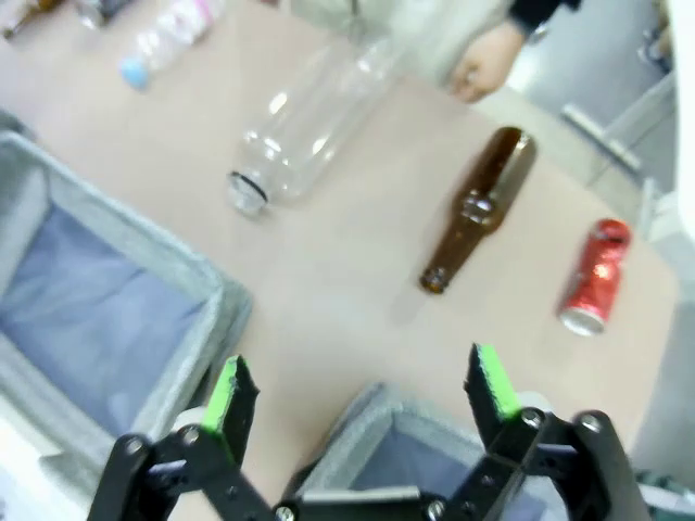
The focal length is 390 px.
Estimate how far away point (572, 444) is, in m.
0.08
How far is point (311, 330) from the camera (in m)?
0.34
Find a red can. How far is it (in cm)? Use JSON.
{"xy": [584, 314], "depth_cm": 34.6}
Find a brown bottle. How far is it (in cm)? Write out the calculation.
Pixel: (483, 200)
Edge pixels: (454, 200), (499, 224)
Apparent span = sqrt((499 - 454)**2 + (224 - 200)**2) = 51 px
Actual span ~ 4.8 cm
Distance from the camera = focal length * actual span / apparent span = 390 * 4.8 / 51 = 36.7 cm
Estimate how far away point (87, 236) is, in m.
0.32
